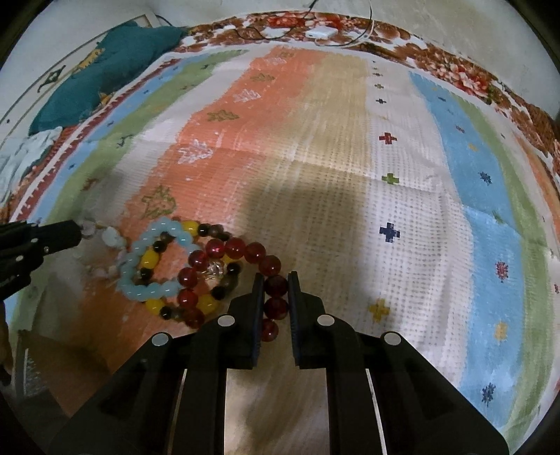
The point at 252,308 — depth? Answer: roughly 8.7 centimeters
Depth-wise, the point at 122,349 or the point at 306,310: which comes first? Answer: the point at 306,310
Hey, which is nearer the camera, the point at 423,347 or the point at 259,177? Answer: the point at 423,347
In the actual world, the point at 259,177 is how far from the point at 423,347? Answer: roughly 18.0 centimeters
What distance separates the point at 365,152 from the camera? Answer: roughly 18.7 centimeters
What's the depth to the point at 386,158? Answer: roughly 18.2 centimeters
